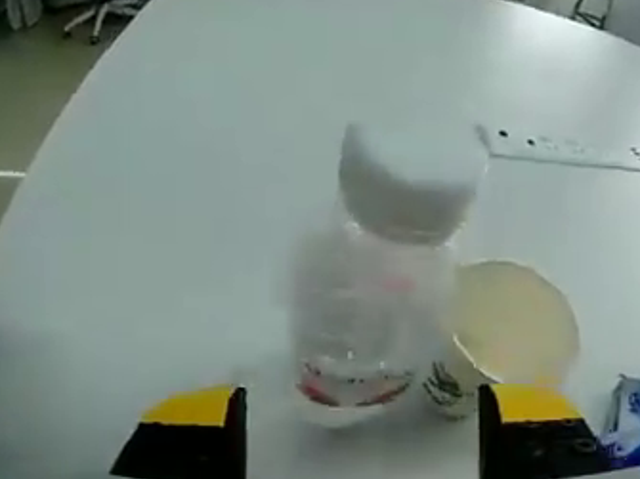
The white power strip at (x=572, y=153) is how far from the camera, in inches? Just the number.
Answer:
15.2
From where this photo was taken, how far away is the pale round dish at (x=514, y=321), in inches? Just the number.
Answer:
6.9
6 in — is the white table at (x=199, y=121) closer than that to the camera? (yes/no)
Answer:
No
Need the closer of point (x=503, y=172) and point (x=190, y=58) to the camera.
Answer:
point (x=503, y=172)
